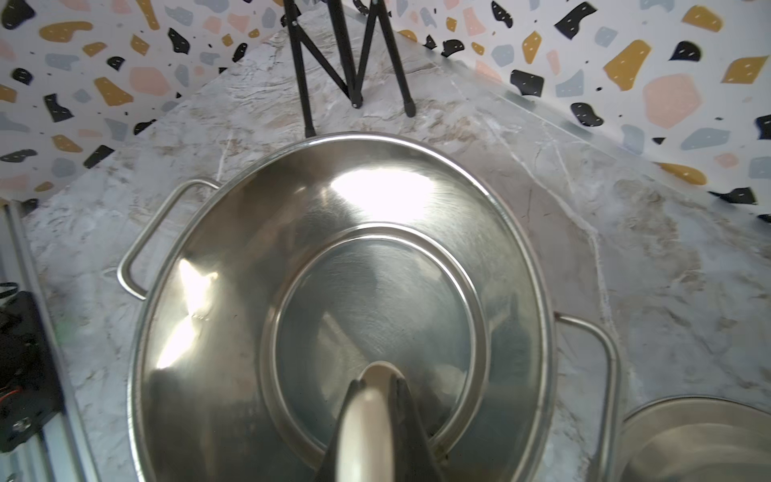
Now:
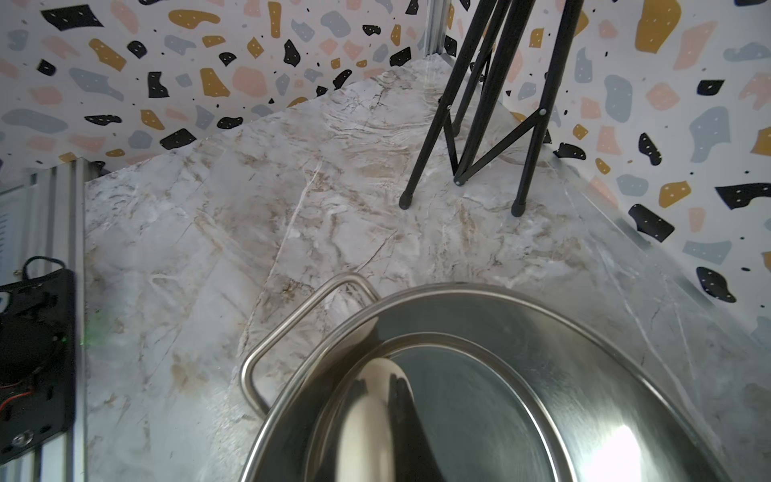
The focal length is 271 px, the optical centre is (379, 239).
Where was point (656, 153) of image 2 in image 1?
[507, 15]
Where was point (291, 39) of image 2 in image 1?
[172, 26]
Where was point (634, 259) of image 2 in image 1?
[516, 117]
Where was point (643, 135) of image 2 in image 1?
[493, 3]
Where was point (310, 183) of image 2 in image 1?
[225, 151]
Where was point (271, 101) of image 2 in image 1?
[178, 95]
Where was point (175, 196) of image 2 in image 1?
[107, 202]
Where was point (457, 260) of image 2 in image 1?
hidden
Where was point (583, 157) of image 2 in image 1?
[462, 47]
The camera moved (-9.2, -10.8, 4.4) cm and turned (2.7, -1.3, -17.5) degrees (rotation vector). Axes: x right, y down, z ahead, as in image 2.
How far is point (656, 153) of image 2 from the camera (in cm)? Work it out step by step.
In image 1: (507, 15)
Lens distortion: small, but non-square pixels can throw off triangulation
Estimated depth ≈ 35.7 cm
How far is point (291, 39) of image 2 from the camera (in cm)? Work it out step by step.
In image 1: (172, 26)
Lens distortion: small, but non-square pixels can throw off triangulation
Estimated depth ≈ 49.1 cm
